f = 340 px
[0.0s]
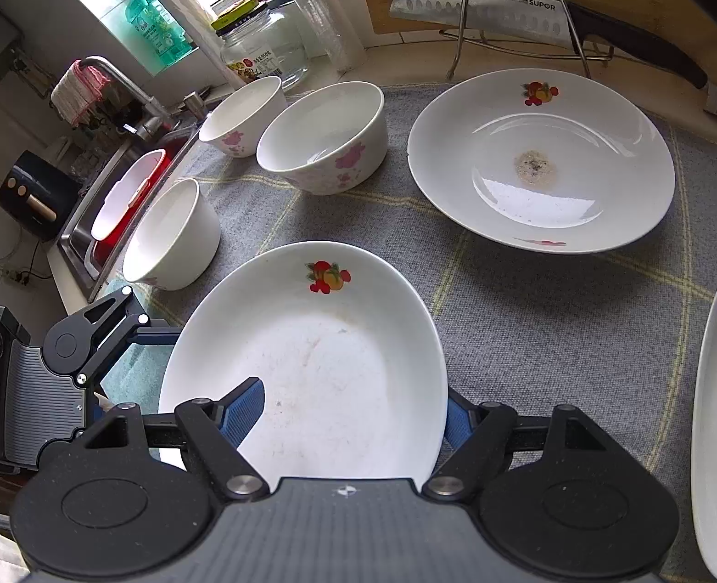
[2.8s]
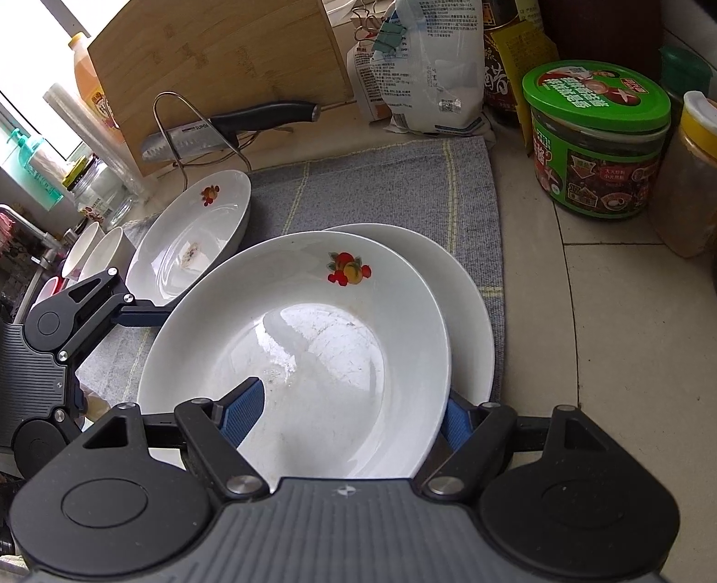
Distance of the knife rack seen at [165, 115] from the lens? 13.6 in
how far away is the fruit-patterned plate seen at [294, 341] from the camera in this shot 7.2 in
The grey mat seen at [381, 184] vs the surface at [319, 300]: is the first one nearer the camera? no
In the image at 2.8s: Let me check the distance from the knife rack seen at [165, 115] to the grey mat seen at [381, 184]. 12.0 in
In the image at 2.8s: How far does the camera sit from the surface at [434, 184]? 10.1 in
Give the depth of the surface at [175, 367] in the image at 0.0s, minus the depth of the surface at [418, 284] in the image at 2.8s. 1.4 in
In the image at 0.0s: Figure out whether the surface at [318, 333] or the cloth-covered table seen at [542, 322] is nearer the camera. the cloth-covered table seen at [542, 322]
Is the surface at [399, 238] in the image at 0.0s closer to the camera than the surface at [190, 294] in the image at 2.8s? no
